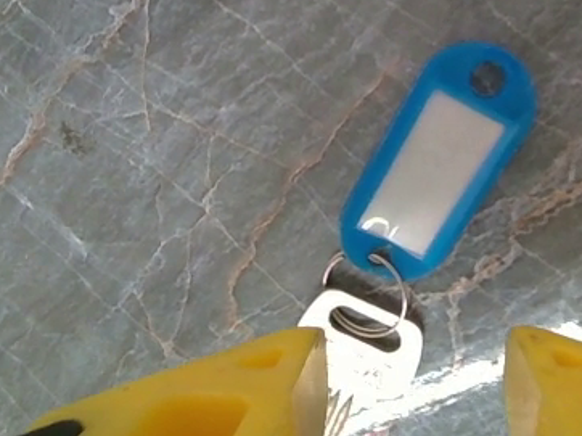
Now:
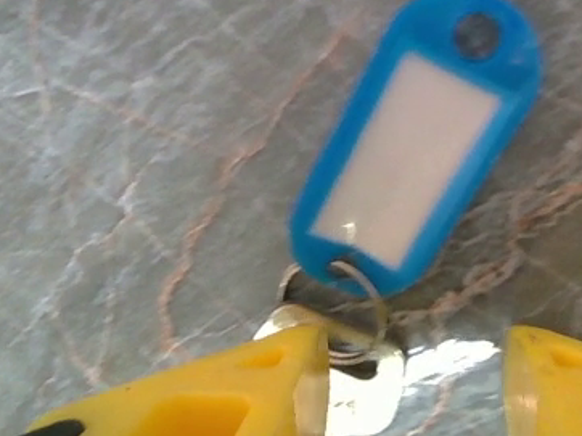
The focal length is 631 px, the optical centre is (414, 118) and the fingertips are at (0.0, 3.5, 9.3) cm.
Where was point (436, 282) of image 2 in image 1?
[452, 269]
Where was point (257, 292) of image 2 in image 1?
[308, 277]
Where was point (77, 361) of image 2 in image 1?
[155, 335]
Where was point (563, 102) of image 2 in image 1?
[552, 129]
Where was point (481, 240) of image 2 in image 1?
[488, 236]
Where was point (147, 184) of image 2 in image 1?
[224, 188]
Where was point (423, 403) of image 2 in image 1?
[438, 370]
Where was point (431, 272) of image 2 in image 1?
[448, 261]
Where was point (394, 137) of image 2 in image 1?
[423, 155]
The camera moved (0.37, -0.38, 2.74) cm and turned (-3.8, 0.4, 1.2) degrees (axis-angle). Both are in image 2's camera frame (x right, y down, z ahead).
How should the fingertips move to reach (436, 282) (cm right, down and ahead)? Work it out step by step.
In image 1: (452, 269)
Lens distortion: small
Corrected for the turn = (452, 269) rotated by (3.8, -0.4, -1.2) degrees = (450, 225)
Parallax in y = 225 − 282 = -57 px
Pixels from centre = 225 − 118 = 107 px
Depth = (focal length × move down − pixels from centre × move ahead) / parallax = (631 × (-0.38) − 107 × 2.74) / (-57) = (-239.78 − 293.18) / (-57) = -532.96 / (-57) = 9.4 cm
Right of the camera = (x − centre x) × depth / focal length = (436 − 414) × 9.4 / 631 = 0.3 cm
Down from the camera = (y − centre y) × depth / focal length = (282 − 118) × 9.4 / 631 = 2.4 cm
From the fingertips = (right, down, depth) − fingertips = (0.3, 2.4, 9.4) − (0.0, 3.5, 9.3) = (0.3, -1.1, 0.1) cm
If I closed now, would that point be between the fingertips? yes
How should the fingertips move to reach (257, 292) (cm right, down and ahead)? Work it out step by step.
In image 1: (308, 277)
Lens distortion: small
Corrected for the turn = (308, 277) rotated by (3.8, -0.4, -1.2) degrees = (308, 236)
Parallax in y = 236 − 292 = -56 px
Pixels from centre = 236 − 118 = 118 px
Depth = (focal length × move down − pixels from centre × move ahead) / parallax = (631 × (-0.38) − 118 × 2.74) / (-56) = (-239.78 − 323.32) / (-56) = -563.1 / (-56) = 10.1 cm
Right of the camera = (x − centre x) × depth / focal length = (257 − 414) × 10.1 / 631 = -2.5 cm
Down from the camera = (y − centre y) × depth / focal length = (292 − 118) × 10.1 / 631 = 2.8 cm
From the fingertips = (right, down, depth) − fingertips = (-2.5, 2.8, 10.1) − (0.0, 3.5, 9.3) = (-2.5, -0.7, 0.8) cm
If I closed now, would that point be between the fingertips? maybe
